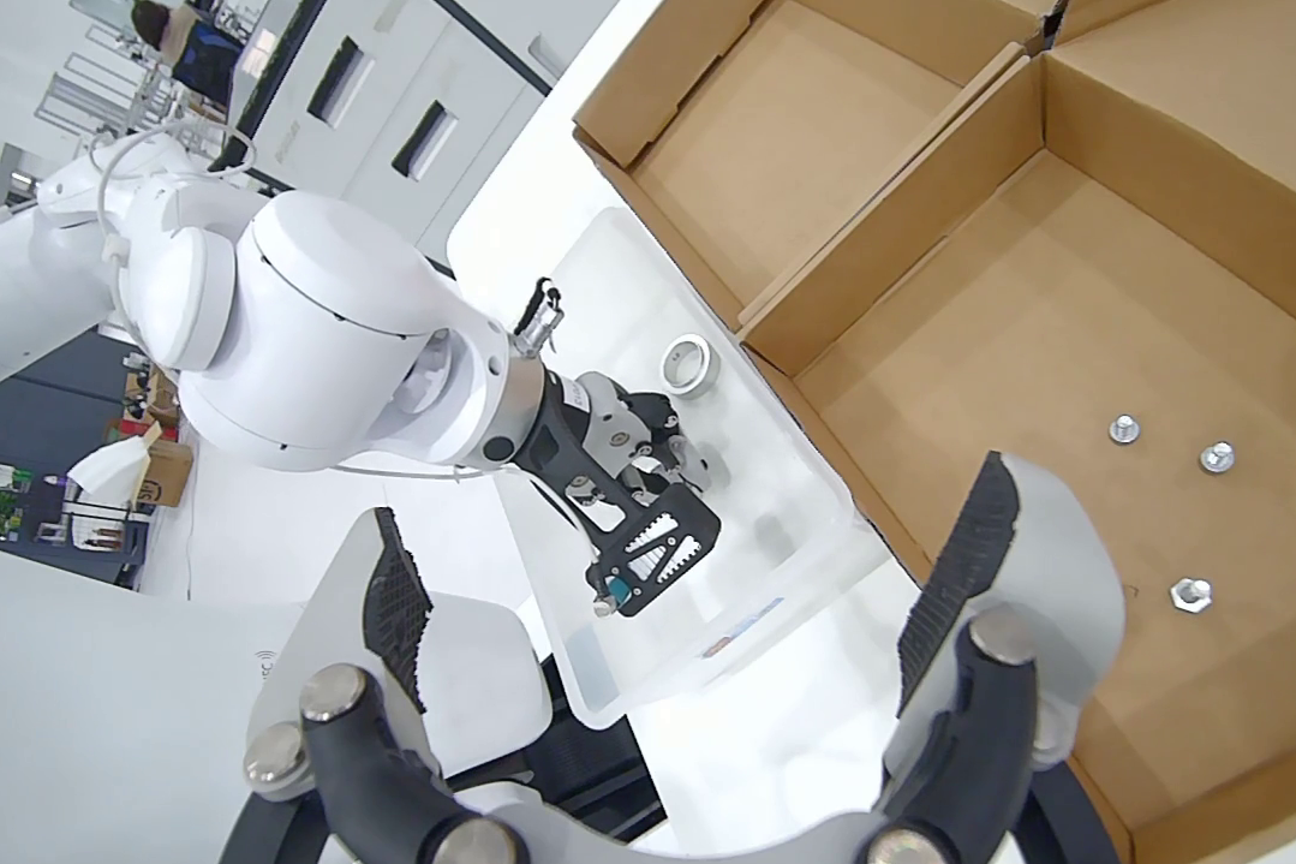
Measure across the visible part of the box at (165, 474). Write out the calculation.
Real size ≈ 41.1 cm
Edges: (158, 505), (174, 443)
Apparent size = √((174 - 158)² + (505 - 443)²) = 64 px
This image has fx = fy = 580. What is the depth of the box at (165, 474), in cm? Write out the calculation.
Distance from the camera = focal length · real size / apparent size = 580 · 41.1 / 64 = 372.5 cm
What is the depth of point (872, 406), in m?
0.359
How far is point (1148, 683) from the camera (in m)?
0.250
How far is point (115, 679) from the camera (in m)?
0.331
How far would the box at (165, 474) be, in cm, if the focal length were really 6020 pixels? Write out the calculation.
Distance from the camera = focal length · real size / apparent size = 6020 · 41.1 / 64 = 3866.0 cm
